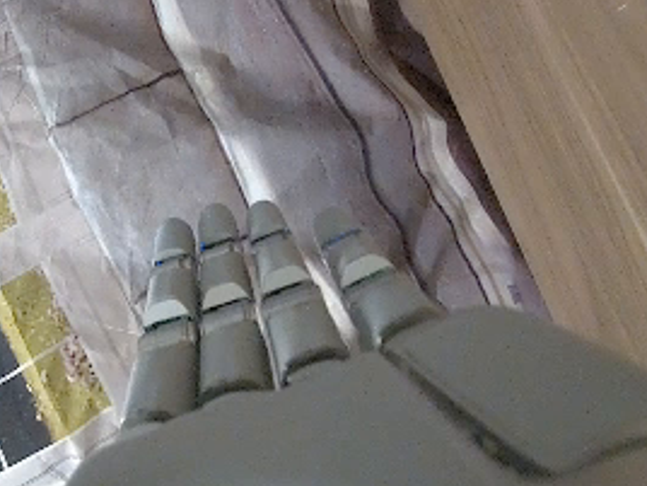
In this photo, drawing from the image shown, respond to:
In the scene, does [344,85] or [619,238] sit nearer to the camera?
[619,238]

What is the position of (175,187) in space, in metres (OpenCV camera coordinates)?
(-0.145, -0.050, 0.503)

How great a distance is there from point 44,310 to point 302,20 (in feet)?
1.173

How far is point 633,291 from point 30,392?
47.8 cm

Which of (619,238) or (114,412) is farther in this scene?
(114,412)

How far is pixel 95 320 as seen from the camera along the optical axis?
0.482 meters

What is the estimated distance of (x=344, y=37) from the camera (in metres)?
0.548

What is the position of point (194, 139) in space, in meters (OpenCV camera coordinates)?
(-0.126, -0.091, 0.505)

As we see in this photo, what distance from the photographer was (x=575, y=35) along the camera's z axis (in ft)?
1.179

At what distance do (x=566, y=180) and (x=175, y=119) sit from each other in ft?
1.053

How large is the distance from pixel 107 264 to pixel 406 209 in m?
0.297

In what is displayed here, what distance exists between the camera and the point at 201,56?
550 mm

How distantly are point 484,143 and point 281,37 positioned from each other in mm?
207

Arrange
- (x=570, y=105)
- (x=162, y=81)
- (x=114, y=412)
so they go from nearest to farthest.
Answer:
(x=570, y=105) → (x=114, y=412) → (x=162, y=81)

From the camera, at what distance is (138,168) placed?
1.612 feet

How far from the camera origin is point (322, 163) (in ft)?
1.747

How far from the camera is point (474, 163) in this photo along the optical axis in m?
0.574

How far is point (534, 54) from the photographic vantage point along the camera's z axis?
40.5cm

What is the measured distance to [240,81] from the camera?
21.44 inches

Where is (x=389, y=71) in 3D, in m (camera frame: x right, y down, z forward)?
(0.056, -0.152, 0.566)

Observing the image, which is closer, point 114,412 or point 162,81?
point 114,412

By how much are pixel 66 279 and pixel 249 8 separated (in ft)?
1.004

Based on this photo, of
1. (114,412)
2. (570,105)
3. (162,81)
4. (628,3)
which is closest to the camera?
(628,3)
